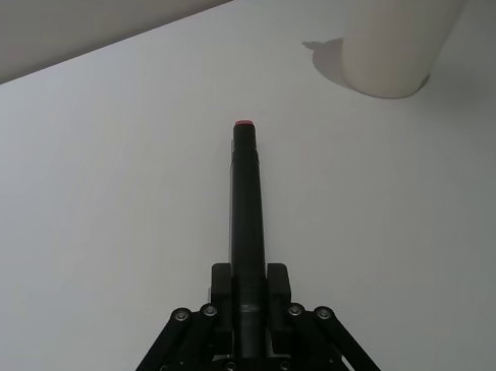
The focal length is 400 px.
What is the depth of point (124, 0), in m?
0.33
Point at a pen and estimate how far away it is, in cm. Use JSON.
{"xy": [245, 210], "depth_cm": 19.2}
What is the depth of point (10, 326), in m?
0.17
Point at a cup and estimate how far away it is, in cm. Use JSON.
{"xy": [403, 29], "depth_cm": 25.4}
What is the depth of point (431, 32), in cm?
25.5
